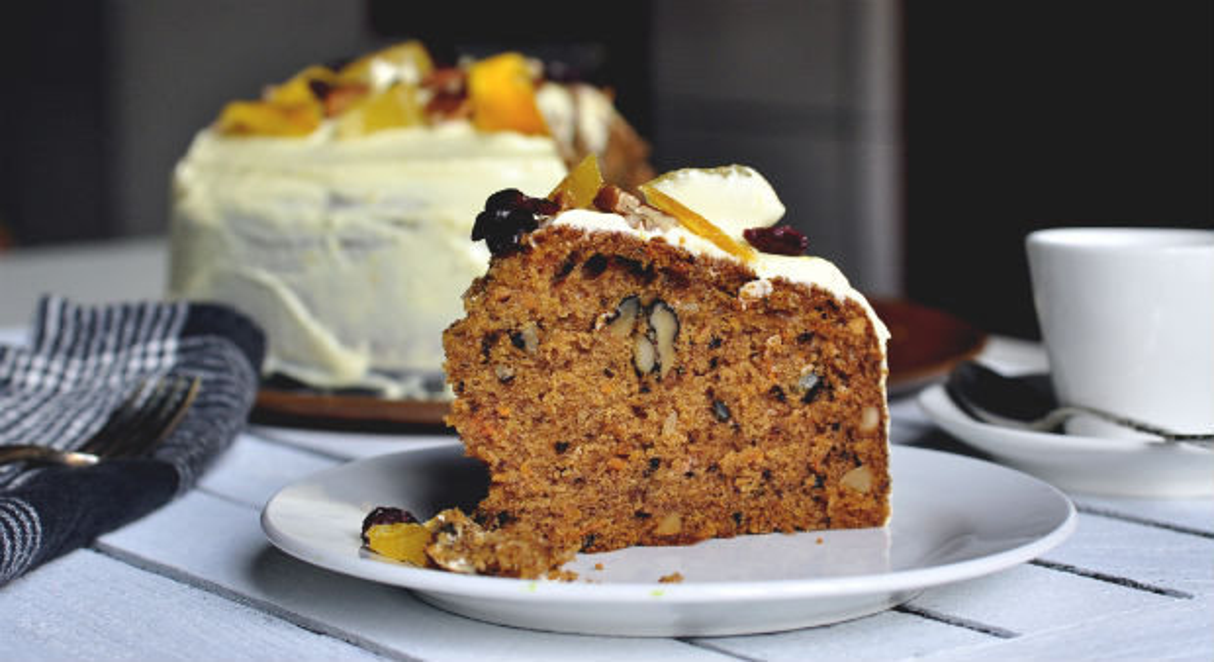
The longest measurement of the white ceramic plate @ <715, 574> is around 6.8 inches.
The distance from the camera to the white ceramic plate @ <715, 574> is 19.8 inches.
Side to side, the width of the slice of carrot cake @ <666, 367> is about 3.9 inches.
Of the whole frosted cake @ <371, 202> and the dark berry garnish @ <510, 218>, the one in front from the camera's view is the dark berry garnish.
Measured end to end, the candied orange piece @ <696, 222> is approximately 1.2 inches.
